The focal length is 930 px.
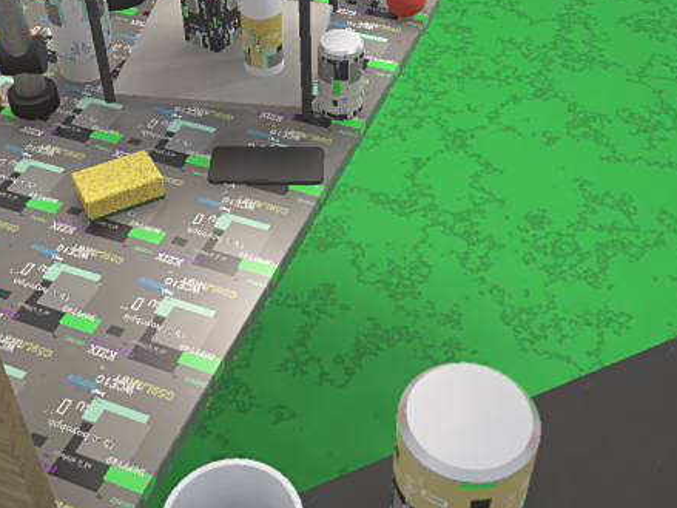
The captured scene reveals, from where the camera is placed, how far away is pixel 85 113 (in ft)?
4.552

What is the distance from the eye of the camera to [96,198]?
47.22 inches

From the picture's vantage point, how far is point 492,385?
0.453 metres

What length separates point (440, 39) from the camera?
2.768 meters

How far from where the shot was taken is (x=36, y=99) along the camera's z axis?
1354 millimetres

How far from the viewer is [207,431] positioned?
71.22 inches

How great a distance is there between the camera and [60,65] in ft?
4.724
